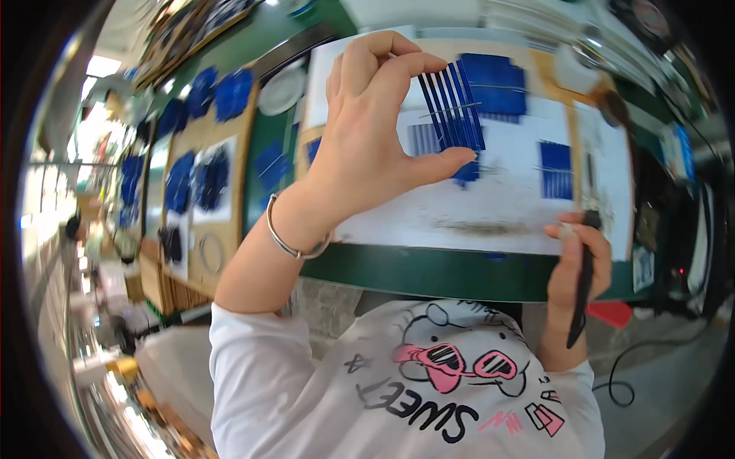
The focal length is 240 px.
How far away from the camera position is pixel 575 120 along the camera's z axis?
0.653 ft

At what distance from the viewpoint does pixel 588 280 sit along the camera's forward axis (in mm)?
154

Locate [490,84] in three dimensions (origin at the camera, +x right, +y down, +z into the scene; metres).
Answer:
(0.127, -0.176, 0.216)

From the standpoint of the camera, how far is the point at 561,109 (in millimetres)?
201

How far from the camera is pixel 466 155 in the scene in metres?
0.154

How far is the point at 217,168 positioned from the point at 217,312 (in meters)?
0.277

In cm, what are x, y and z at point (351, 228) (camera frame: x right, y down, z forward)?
(-3.7, -0.6, 28.5)

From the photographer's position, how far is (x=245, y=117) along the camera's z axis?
339 mm

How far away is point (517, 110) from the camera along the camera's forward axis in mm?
216

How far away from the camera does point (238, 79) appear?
33.0 centimetres

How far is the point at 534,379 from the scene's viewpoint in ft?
0.655

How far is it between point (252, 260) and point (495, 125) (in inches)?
11.43

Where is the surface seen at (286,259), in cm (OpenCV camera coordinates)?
(-8.0, 2.2, 18.6)

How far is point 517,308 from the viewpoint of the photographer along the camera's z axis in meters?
0.369

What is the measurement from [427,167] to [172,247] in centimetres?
60.2
